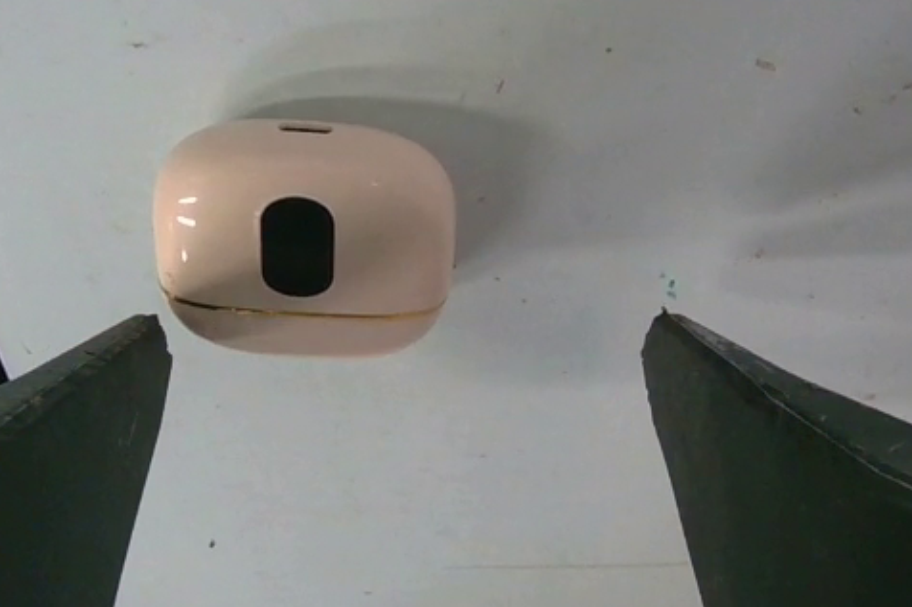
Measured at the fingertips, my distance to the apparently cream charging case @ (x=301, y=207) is 31 millimeters.
